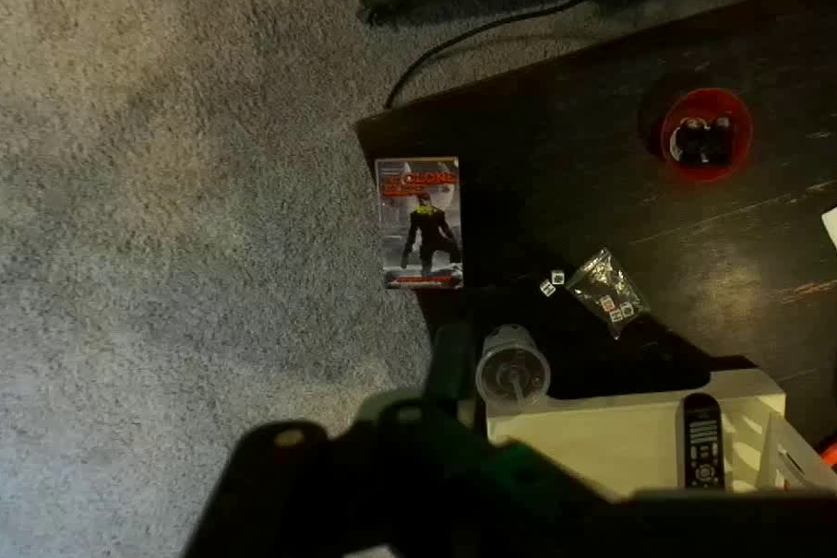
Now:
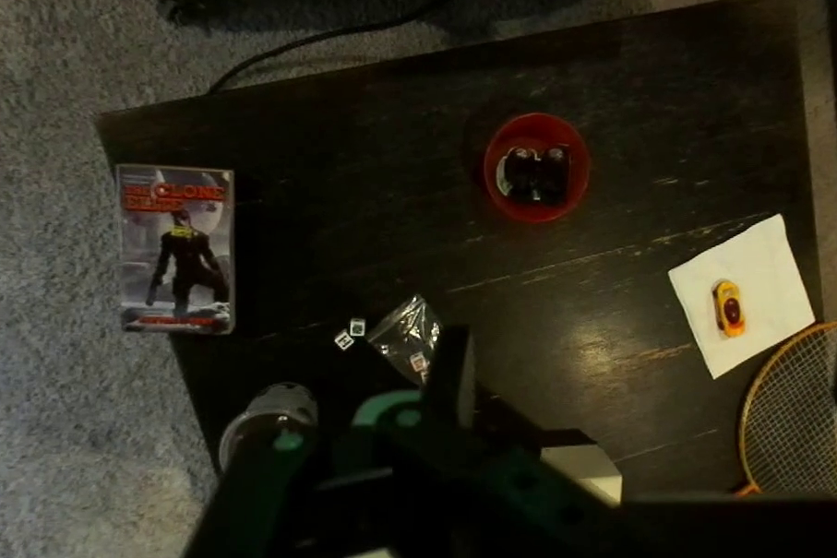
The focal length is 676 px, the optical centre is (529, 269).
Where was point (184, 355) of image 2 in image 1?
[424, 305]
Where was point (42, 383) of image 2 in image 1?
[288, 330]
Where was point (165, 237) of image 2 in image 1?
[413, 215]
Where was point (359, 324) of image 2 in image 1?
[559, 274]
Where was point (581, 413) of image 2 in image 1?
[745, 342]
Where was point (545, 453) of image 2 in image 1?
[714, 376]
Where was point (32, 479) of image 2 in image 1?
[286, 405]
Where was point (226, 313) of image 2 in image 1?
[459, 271]
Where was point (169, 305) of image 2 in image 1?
[418, 267]
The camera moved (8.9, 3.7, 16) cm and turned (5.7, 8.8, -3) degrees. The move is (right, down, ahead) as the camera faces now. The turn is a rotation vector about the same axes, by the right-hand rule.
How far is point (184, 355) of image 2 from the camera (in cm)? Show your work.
Match in image 1: (424, 305)
Lens distortion: small
Corrected for the turn = (424, 305) rotated by (-5.7, -8.8, 3) degrees = (309, 367)
Disparity in x = 309 - 184 = 125 px
Pixels from centre = 309 - 529 = -220 px
Depth = (focal length * move right - pixels from centre * move ahead) / disparity = (676 * 8.9 - (-220) * 16) / 125 = (6016.4 - (-3520)) / 125 = 9536.4 / 125 = 76.3 cm
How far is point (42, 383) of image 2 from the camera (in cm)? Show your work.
Match in image 1: (288, 330)
Lens distortion: small
Corrected for the turn = (288, 330) rotated by (-5.7, -8.8, 3) degrees = (154, 389)
Disparity in x = 154 - 42 = 112 px
Pixels from centre = 154 - 529 = -375 px
Depth = (focal length * move right - pixels from centre * move ahead) / disparity = (676 * 8.9 - (-375) * 16) / 112 = (6016.4 - (-6000)) / 112 = 12016.4 / 112 = 107.3 cm
